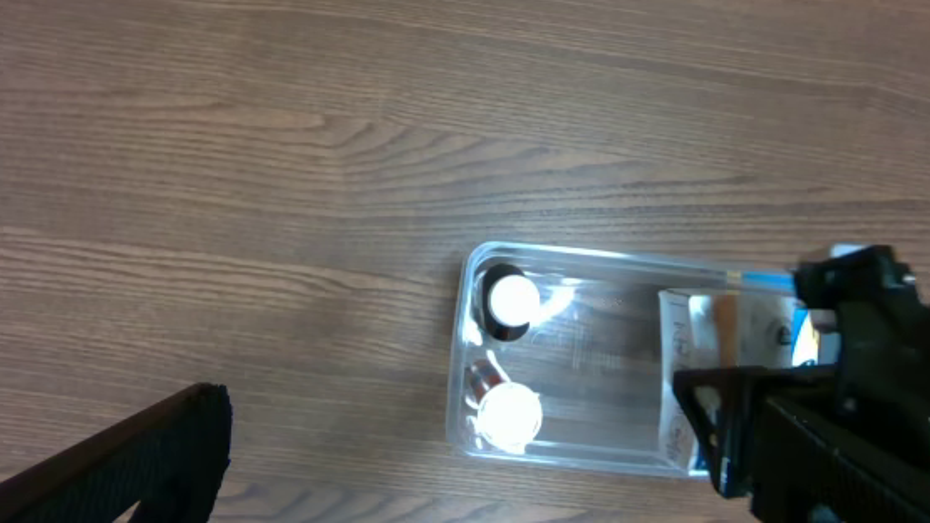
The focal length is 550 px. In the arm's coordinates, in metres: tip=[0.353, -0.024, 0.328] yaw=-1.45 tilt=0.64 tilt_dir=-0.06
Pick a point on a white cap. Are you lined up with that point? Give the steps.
White cap: at (513, 299)
Spot straight below the gripper: (430, 338)
Error right in the picture: about 0.045 m
Error up in the picture: about 0.028 m
Picture right, in the arm's axes = (cos(yaw), sin(yaw)) = (cos(-1.45), sin(-1.45)) = (0.121, -0.993)
Picture up, in the arm's axes = (-sin(yaw), cos(yaw)) = (0.993, 0.121)
Move = error right * picture right + error up * picture up = 0.045 * (0.121, -0.993) + 0.028 * (0.993, 0.121) = (0.033, -0.041) m
New position = tip + move = (0.353, -0.024) + (0.033, -0.041) = (0.386, -0.065) m
Length of the move = sqrt(0.033^2 + (-0.041)^2) = 0.053 m
Lined up (within 0.02 m)? 0.053 >= 0.02, so no
